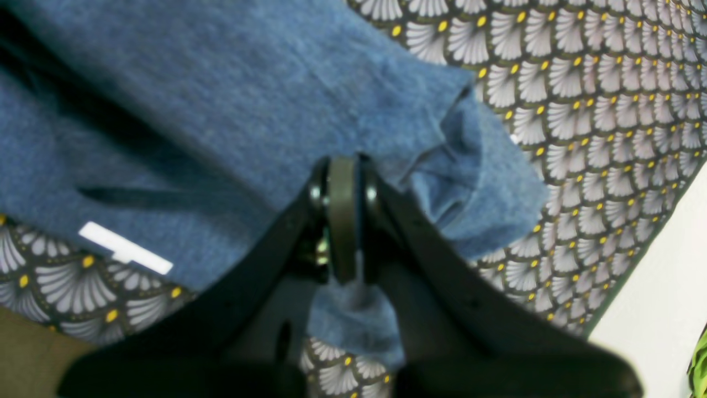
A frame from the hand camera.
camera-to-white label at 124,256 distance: 0.14 metres
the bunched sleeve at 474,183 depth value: 0.14 metres
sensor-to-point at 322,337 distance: 0.18 metres
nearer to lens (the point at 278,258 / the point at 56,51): the point at 278,258
